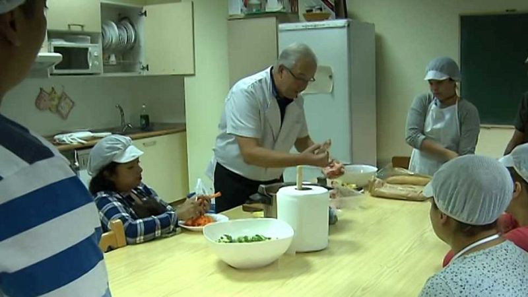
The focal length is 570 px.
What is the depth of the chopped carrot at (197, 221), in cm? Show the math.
Endpoints: (186, 225), (211, 216)
Real size ≈ 10.6 cm
Apparent size = √((211 - 186)² + (225 - 216)²) = 27 px
Depth = focal length · real size / apparent size = 570 · 10.6 / 27 = 223.8 cm
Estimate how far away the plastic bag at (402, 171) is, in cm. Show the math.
Endpoints: (376, 176), (431, 176)
Real size ≈ 29.8 cm
Apparent size = 431 - 376 = 55 px
Depth = focal length · real size / apparent size = 570 · 29.8 / 55 = 308.8 cm
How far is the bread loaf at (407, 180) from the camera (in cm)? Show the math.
Endpoints: (386, 178), (429, 181)
Real size ≈ 22.1 cm
Apparent size = √((429 - 386)² + (181 - 178)²) = 43 px
Depth = focal length · real size / apparent size = 570 · 22.1 / 43 = 293.0 cm
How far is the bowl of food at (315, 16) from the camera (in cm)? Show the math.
Endpoints: (303, 16), (331, 15)
Real size ≈ 21.6 cm
Apparent size = √((331 - 303)² + (16 - 15)²) = 28 px
Depth = focal length · real size / apparent size = 570 · 21.6 / 28 = 439.7 cm
